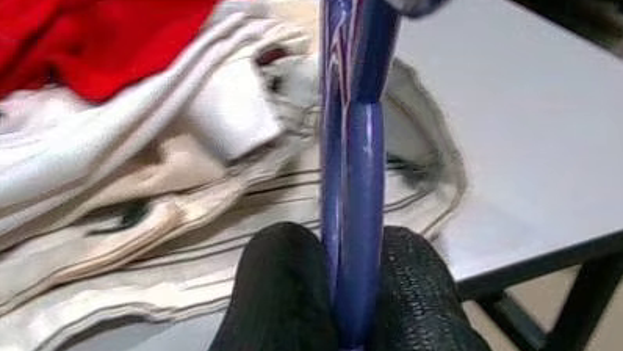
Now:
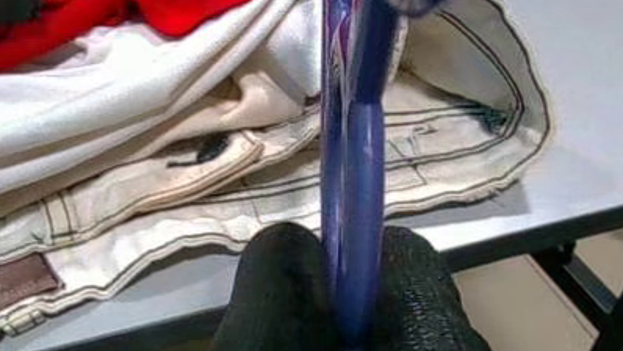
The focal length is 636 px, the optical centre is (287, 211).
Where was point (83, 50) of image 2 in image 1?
[0, 117]
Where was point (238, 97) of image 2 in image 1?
[159, 163]
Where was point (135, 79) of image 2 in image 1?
[52, 148]
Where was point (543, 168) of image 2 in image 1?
[462, 221]
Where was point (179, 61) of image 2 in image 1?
[101, 127]
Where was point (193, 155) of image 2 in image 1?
[114, 222]
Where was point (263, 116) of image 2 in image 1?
[185, 180]
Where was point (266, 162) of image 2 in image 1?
[189, 226]
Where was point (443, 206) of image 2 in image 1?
hidden
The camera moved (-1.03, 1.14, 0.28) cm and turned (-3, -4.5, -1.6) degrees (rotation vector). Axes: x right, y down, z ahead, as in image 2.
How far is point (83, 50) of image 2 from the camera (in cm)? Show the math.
Match in image 1: (0, 117)
Lens distortion: small
Corrected for the turn = (0, 117) rotated by (3, 4.5, 1.6) degrees = (59, 79)
Disparity in y = 79 - 50 = 29 px
Pixels from centre = 79 - 211 = -132 px
Depth = (focal length × move down - pixels from centre × move ahead) / disparity = (636 × 1.14 - (-132) × 0.28) / 29 = (725.04 - (-36.96)) / 29 = 762 / 29 = 26.3 cm
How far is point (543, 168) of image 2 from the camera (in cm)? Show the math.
Match in image 1: (462, 221)
Lens distortion: small
Corrected for the turn = (462, 221) rotated by (3, 4.5, 1.6) degrees = (517, 193)
Disparity in x = 517 - 543 = -26 px
Pixels from centre = 517 - 287 = 230 px
Depth = (focal length × move right - pixels from centre × move ahead) / disparity = (636 × (-1.03) - 230 × 0.28) / (-26) = (-655.08 - 64.4) / (-26) = -719.48 / (-26) = 27.7 cm
